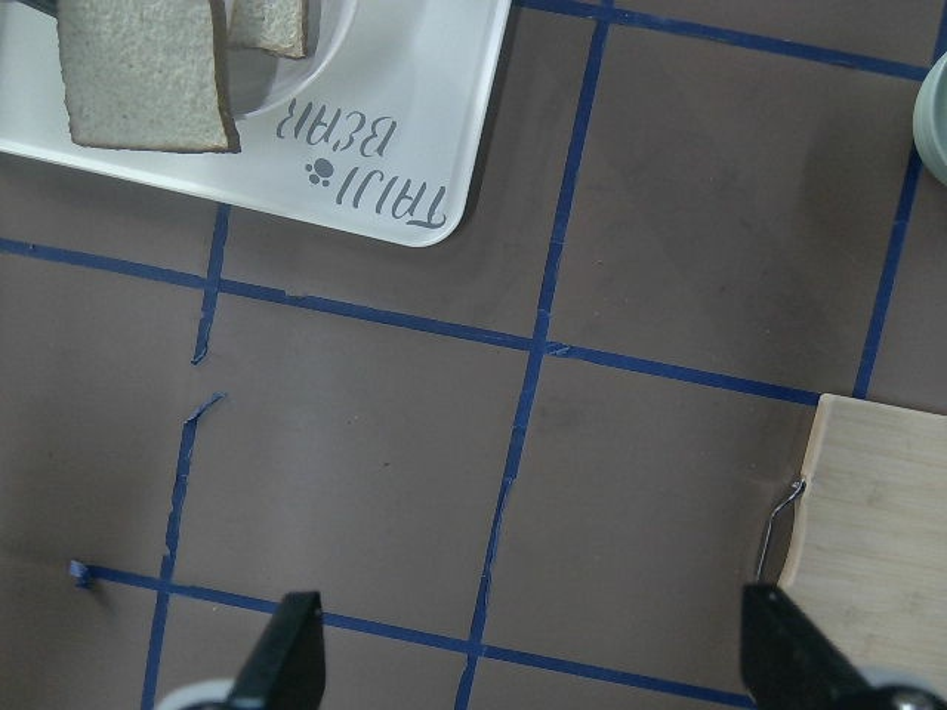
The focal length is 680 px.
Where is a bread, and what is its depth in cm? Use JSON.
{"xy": [142, 62], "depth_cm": 39.5}
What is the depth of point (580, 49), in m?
0.48
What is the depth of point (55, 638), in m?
0.54
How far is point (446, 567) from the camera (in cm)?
52.2
